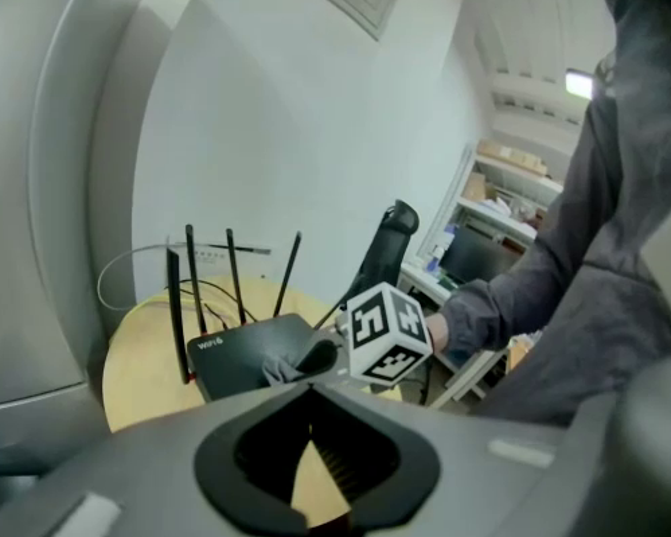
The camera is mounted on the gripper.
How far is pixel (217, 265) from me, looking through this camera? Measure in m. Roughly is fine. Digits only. 0.52
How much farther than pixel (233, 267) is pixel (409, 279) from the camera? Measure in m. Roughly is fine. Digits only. 1.04
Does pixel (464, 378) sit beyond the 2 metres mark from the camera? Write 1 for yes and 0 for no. 0
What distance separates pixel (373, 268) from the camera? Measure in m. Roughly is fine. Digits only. 1.04
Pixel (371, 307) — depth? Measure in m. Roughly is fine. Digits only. 0.21
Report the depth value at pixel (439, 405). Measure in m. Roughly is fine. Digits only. 1.19
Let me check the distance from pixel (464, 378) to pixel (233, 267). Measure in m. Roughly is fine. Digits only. 1.46
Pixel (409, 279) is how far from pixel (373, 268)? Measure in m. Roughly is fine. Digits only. 0.42
